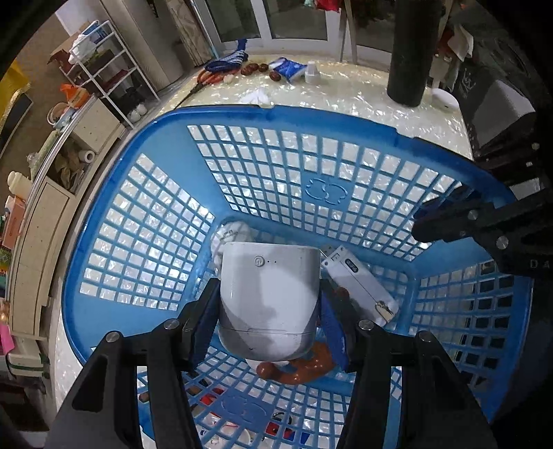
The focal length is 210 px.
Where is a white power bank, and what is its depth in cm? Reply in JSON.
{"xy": [269, 297], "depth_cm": 8.9}
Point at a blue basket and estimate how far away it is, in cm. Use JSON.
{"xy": [221, 117], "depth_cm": 10.4}
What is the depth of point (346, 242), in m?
0.19
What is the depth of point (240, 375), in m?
0.14
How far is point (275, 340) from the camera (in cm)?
8.5
